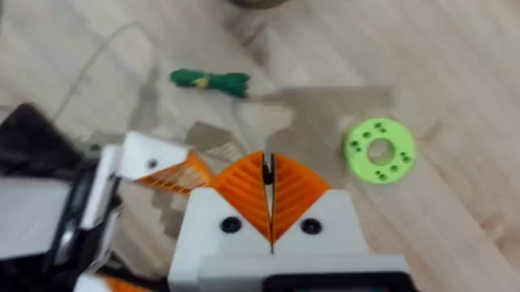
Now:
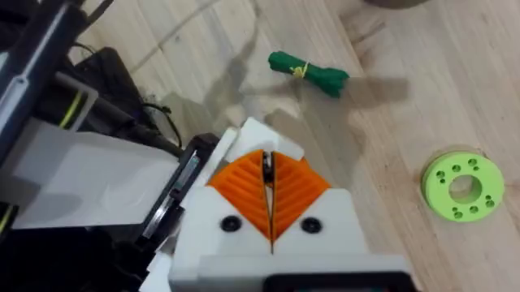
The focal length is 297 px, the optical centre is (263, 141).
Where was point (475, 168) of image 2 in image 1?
[383, 130]
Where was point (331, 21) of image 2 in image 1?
[221, 31]
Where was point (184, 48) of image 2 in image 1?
[96, 87]
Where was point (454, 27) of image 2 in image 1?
[329, 10]
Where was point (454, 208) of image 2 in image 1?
[377, 172]
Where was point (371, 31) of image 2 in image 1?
[258, 31]
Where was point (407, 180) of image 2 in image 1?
[331, 157]
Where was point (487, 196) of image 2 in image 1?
[402, 153]
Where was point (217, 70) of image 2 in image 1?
[131, 99]
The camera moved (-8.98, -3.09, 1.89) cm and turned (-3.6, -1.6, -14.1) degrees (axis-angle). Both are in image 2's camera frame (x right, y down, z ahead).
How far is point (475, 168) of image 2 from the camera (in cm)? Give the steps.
Match in image 1: (383, 130)
Lens distortion: small
With the camera's turn undone = (383, 130) rotated by (3.6, 1.6, 14.1) degrees = (394, 142)
Shift in x = 394 - 475 = -81 px
Pixels from centre = 394 - 263 = 131 px
Depth = (focal length · move right - pixels from centre · move ahead) / shift = (297 · (-8.98) - 131 · 1.89) / (-81) = (-2667.06 - 247.59) / (-81) = -2914.65 / (-81) = 36.0 cm
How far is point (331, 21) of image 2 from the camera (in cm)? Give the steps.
Match in image 1: (221, 31)
Lens distortion: small
With the camera's turn undone = (221, 31) rotated by (3.6, 1.6, 14.1) degrees = (259, 4)
Shift in x = 259 - 331 = -72 px
Pixels from centre = 259 - 263 = -4 px
Depth = (focal length · move right - pixels from centre · move ahead) / shift = (297 · (-8.98) - (-4) · 1.89) / (-72) = (-2667.06 - (-7.56)) / (-72) = -2659.5 / (-72) = 36.9 cm
